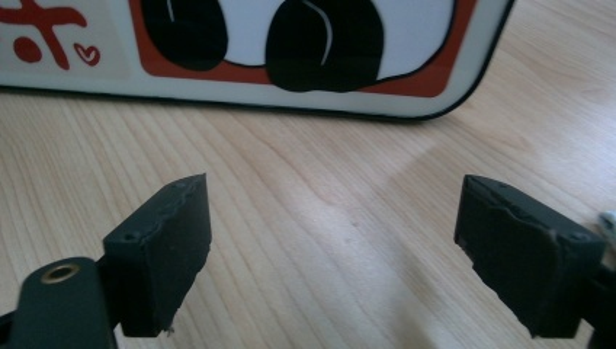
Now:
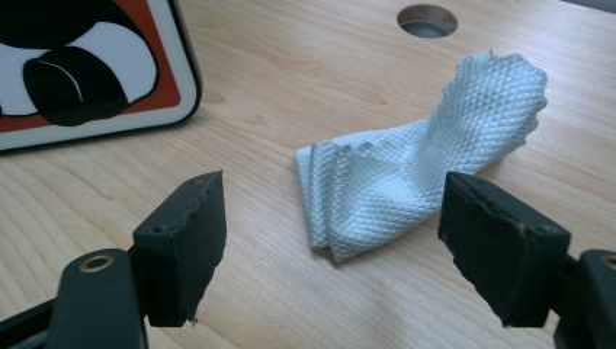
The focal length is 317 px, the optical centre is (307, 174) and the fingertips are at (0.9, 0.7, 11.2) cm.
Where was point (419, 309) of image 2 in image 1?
out of view
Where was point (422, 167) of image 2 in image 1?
out of view
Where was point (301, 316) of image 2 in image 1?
out of view
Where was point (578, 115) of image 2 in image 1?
out of view
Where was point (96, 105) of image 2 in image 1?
[336, 73]
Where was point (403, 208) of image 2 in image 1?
out of view
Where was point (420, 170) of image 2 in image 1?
out of view
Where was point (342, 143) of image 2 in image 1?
out of view
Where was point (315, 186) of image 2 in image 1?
out of view
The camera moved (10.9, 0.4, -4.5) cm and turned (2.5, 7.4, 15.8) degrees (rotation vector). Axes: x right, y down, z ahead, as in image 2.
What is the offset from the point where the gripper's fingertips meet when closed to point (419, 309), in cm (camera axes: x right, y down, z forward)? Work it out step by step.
Same point in image 1: out of view, so can't triangulate
Depth by eye ≈ 14.2 cm
Right of the camera = (x − centre x) × depth / focal length = (419 − 307) × 14.2 / 317 = 5.0 cm
Down from the camera = (y − centre y) × depth / focal length = (309 − 174) × 14.2 / 317 = 6.0 cm
Offset = (right, down, depth) − fingertips = (5.0, 6.0, 14.2) − (0.9, 0.7, 11.2) = (4.1, 5.3, 3.0) cm
Between the fingers? no
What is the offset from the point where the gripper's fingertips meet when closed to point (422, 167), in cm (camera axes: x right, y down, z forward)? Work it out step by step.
Same point in image 1: out of view, so can't triangulate
Depth by eye ≈ 15.6 cm
Right of the camera = (x − centre x) × depth / focal length = (422 − 307) × 15.6 / 317 = 5.7 cm
Down from the camera = (y − centre y) × depth / focal length = (167 − 174) × 15.6 / 317 = -0.3 cm
Offset = (right, down, depth) − fingertips = (5.7, -0.3, 15.6) − (0.9, 0.7, 11.2) = (4.8, -1.0, 4.4) cm
Between the fingers? no
